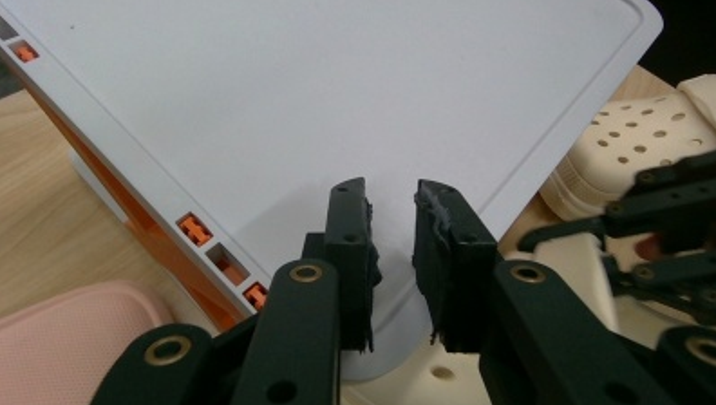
1. I want to know how far the white box lid located at (x=313, y=107) is from the camera. Measure in cm. A rough figure will do.
13 centimetres
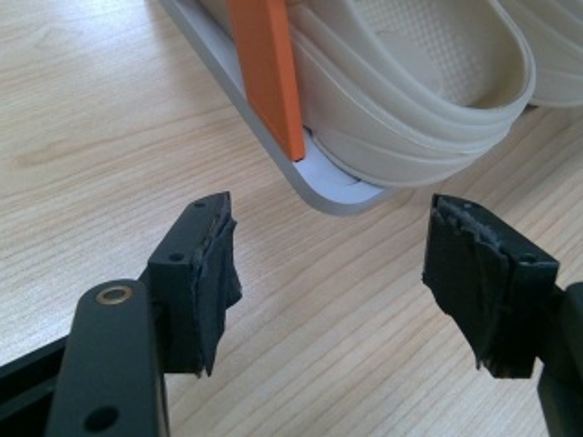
2. I want to know how far the cream slipper located at (x=416, y=101) is from the camera. Measure in cm. A rough figure will do.
14 centimetres
